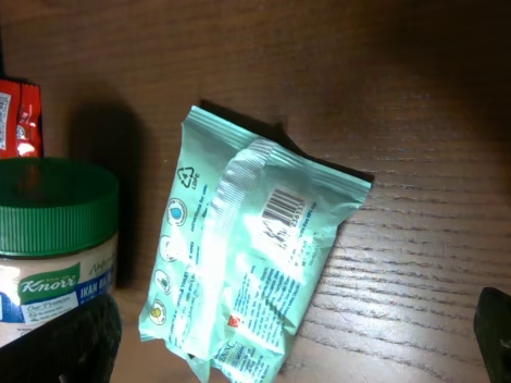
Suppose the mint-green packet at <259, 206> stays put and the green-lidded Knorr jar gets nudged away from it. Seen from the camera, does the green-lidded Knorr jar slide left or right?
left
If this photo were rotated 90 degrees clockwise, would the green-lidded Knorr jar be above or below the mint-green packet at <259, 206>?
above
